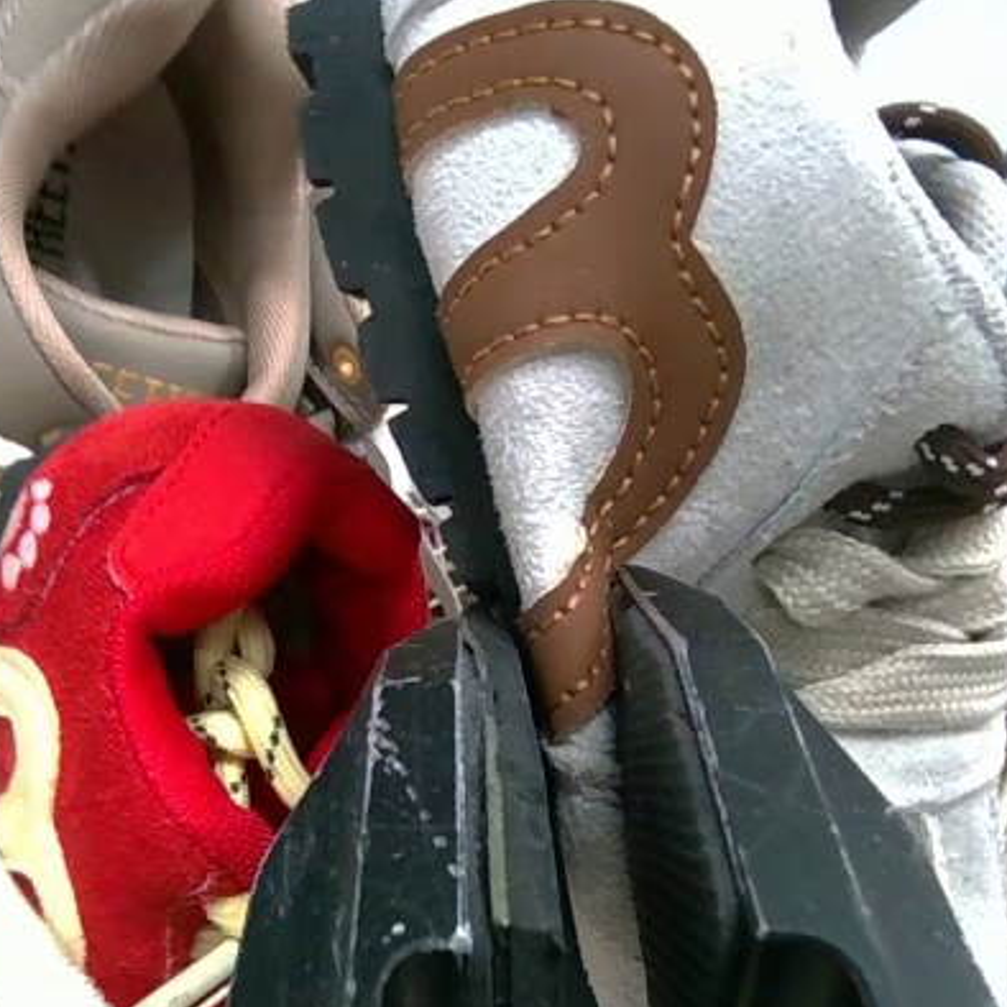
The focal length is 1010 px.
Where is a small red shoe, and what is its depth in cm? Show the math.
Pixel: (200, 573)
Edge pixels: (23, 878), (301, 421)
Size in the image = √((301 - 23)² + (878 - 421)²) = 535 px
Actual size ≈ 6.9 cm
Distance = focal length · actual size / size in the image = 1010 · 6.9 / 535 = 13.0 cm
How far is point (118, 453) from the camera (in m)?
0.13
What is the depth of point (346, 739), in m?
0.07
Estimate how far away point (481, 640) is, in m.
0.09
